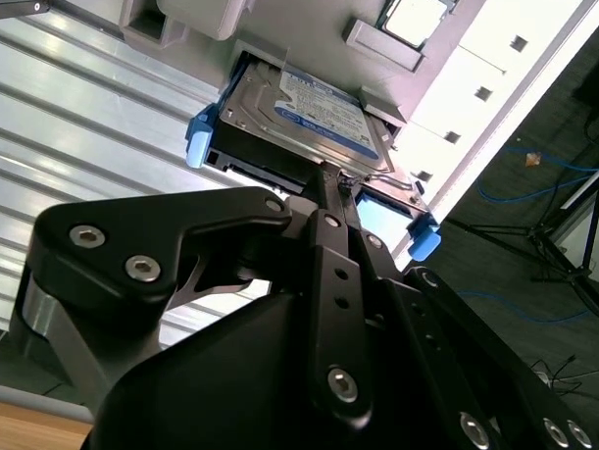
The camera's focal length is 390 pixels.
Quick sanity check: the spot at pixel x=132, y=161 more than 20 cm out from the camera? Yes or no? yes
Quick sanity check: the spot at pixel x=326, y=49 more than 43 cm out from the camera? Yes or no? no
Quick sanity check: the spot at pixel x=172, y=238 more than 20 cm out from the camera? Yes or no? no
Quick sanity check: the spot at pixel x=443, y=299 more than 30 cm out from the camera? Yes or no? no
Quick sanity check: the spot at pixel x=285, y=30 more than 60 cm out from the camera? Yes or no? no
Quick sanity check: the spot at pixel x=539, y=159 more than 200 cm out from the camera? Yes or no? no
